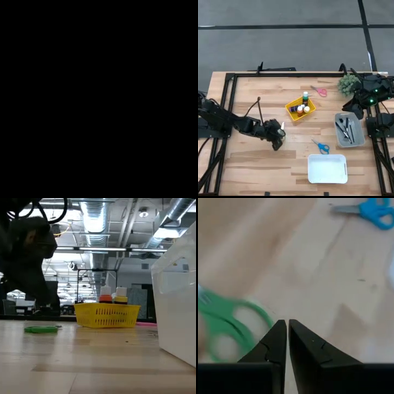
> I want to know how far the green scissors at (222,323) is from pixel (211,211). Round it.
I get 0.11 metres.
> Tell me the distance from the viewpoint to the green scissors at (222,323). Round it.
Roughly 0.14 metres from the viewpoint.
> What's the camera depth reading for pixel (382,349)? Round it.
Approximately 0.22 metres.
